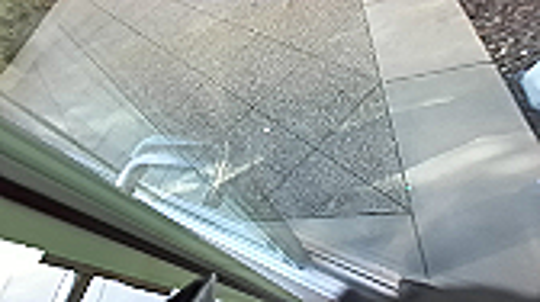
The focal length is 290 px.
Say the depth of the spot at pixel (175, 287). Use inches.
13.1 inches
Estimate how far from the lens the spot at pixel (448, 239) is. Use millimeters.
1006 millimeters
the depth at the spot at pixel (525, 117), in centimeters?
111.6 centimeters
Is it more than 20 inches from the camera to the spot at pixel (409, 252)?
yes
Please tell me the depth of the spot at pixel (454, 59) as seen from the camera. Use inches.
53.3 inches
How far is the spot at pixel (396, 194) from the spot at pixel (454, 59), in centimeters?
74.7 centimeters
